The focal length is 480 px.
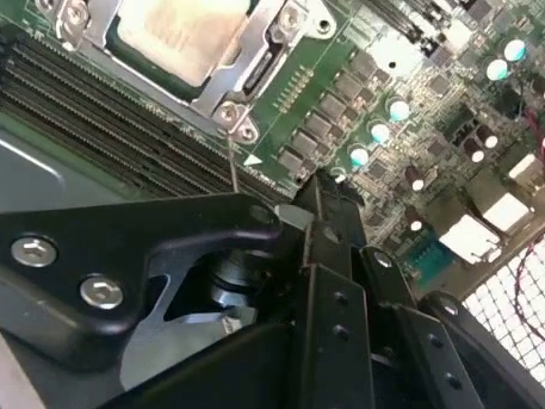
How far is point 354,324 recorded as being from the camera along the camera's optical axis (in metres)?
0.085

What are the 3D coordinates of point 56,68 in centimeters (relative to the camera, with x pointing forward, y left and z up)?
(20.3, 9.0, 5.7)

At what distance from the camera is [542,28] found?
0.184 meters

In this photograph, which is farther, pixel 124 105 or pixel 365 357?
pixel 124 105

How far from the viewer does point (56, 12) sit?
7.49 inches

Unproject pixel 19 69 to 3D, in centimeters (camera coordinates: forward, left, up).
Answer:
(20.2, 10.5, 5.6)

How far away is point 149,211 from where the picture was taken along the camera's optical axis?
0.306ft

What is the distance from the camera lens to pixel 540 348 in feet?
0.525

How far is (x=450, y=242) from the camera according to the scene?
202 millimetres

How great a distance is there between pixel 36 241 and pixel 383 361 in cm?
6.5

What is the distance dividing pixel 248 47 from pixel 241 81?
14 mm

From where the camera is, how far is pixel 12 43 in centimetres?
19.5

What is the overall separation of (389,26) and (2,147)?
0.174 metres

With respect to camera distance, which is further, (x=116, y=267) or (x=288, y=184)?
(x=288, y=184)

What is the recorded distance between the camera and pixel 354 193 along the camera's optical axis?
0.156m

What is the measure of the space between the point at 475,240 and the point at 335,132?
77mm

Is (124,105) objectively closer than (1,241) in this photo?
No

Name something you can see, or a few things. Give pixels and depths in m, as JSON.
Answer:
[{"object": "cpu", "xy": [172, 8], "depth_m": 0.183}, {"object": "cover", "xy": [262, 56], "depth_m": 0.192}]
